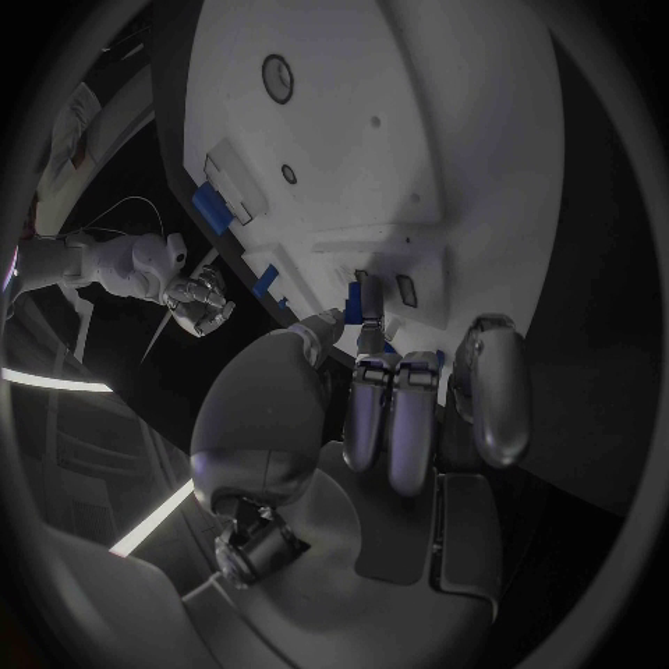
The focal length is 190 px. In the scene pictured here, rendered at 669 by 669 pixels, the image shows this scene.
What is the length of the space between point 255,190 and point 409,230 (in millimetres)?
139

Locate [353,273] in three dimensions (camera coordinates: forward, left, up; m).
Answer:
(0.142, -0.012, 0.039)

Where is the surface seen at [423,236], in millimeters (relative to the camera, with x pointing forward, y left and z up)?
(89, -45, 43)

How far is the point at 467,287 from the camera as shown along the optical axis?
0.090 meters

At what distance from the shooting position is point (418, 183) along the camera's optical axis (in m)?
0.063

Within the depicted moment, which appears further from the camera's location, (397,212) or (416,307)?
(416,307)

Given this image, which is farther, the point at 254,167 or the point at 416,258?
the point at 254,167

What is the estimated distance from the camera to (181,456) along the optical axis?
4.992 ft

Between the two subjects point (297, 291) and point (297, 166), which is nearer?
point (297, 166)

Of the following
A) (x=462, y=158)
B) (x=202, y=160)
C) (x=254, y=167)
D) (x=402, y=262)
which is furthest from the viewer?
(x=202, y=160)

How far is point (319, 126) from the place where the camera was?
66mm

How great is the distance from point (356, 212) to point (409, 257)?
0.035 metres

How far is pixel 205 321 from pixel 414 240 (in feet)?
1.181

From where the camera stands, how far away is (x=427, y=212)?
7.0cm

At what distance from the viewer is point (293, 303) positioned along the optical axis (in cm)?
29.4

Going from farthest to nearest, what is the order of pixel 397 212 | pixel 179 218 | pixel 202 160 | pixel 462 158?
1. pixel 179 218
2. pixel 202 160
3. pixel 397 212
4. pixel 462 158

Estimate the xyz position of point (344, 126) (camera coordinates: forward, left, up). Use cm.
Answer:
(6.1, -0.3, 7.2)

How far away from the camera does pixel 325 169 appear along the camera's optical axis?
85 millimetres

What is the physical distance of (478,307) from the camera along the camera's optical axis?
0.306ft

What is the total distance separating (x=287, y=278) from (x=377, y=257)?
146 mm

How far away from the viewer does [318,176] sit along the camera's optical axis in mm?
91

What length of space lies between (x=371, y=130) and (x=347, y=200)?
37 mm
